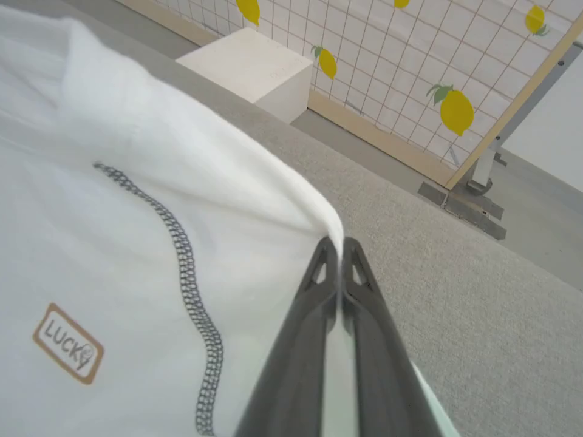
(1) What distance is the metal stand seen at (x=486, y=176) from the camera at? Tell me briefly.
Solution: 69.5 cm, roughly.
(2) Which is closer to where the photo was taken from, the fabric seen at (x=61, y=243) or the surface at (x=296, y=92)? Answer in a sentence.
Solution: The fabric seen at (x=61, y=243) is nearer the lens.
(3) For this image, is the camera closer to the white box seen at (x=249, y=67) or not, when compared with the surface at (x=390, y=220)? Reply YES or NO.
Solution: NO.
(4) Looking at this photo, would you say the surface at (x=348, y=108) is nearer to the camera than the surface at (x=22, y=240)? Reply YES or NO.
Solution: NO.
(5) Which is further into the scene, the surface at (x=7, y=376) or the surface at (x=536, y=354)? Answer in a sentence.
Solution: The surface at (x=536, y=354) is further.
